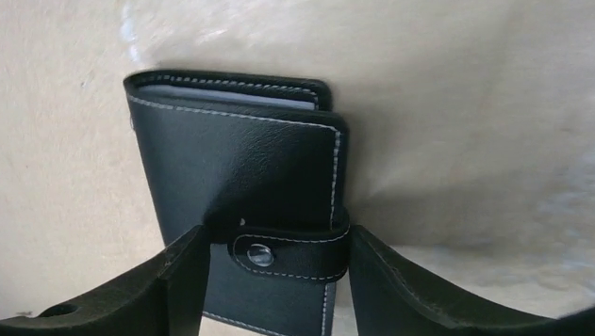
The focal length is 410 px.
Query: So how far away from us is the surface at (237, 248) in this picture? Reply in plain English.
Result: I'd estimate 145 mm.
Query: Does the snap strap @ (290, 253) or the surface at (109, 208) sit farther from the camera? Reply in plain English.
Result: The more distant is the surface at (109, 208).
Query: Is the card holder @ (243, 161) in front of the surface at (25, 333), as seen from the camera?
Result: No.
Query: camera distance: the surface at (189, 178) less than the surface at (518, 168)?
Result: No.
